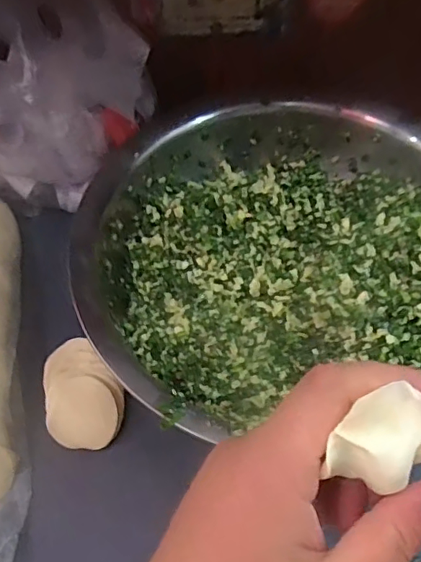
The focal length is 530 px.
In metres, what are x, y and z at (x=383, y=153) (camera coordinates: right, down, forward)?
(0.157, -0.112, 0.520)

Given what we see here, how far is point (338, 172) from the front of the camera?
0.547 m

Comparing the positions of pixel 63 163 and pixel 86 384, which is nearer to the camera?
pixel 86 384

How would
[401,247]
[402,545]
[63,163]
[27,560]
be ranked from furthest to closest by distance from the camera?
[63,163], [401,247], [27,560], [402,545]

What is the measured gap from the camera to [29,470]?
1.327ft

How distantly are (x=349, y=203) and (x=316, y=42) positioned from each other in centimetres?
18.4

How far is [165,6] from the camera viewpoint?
52.2 centimetres

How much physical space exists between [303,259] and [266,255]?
0.032m

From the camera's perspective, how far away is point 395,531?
0.530 feet

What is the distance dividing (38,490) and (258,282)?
24.6 centimetres

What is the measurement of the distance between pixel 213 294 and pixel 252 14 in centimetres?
26.5

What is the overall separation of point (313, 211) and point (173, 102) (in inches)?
8.21

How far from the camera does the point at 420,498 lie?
16.7 cm

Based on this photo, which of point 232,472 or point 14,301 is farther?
point 14,301

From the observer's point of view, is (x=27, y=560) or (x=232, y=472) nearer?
(x=232, y=472)

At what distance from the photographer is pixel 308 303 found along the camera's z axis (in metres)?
0.422

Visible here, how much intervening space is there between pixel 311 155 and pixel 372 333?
21.4cm

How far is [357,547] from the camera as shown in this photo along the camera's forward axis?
15.9cm

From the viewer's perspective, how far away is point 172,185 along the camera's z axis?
1.706 ft

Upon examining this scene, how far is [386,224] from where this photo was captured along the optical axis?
447mm

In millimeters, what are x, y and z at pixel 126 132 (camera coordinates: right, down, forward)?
(-74, -126, 494)

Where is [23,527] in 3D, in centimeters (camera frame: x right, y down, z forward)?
(-14.5, 19.0, 38.2)

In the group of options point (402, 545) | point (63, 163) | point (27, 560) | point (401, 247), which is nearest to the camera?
point (402, 545)
